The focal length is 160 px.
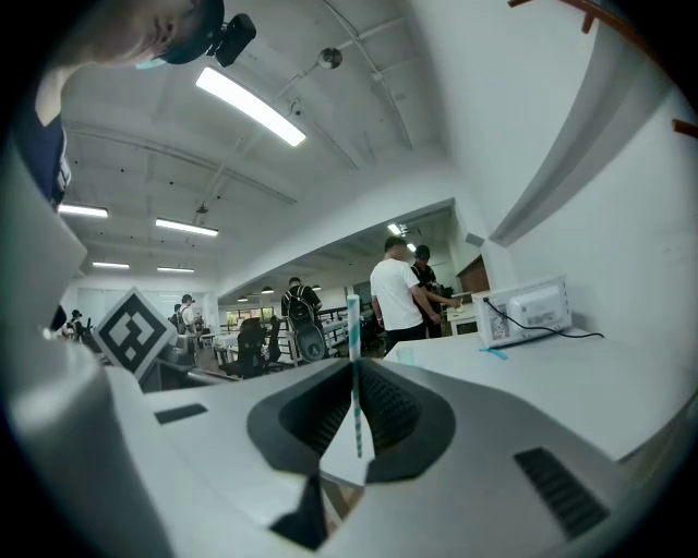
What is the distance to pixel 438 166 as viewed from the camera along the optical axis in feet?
6.040

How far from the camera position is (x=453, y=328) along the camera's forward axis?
4.700 ft

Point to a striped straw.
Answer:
[352, 350]

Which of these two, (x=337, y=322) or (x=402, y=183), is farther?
(x=337, y=322)

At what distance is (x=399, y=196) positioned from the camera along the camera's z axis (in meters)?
2.135

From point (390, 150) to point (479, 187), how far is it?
1606mm

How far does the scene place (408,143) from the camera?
194.0 cm

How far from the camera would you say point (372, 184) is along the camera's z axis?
236.1 cm

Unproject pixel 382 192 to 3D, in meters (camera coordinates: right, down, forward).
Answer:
(0.440, -1.286, 2.272)

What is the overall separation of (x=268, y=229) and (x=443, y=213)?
4.277 m

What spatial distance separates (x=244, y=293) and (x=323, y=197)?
14.405 feet

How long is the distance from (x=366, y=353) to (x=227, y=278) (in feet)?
17.524

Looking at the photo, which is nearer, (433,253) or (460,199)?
(460,199)

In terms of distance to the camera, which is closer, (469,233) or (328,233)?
(469,233)

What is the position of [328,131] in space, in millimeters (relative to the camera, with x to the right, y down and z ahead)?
(-325, -2002, 1785)

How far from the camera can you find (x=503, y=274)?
1341 millimetres

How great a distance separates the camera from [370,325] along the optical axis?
3.512 meters

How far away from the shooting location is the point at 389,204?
86.88 inches
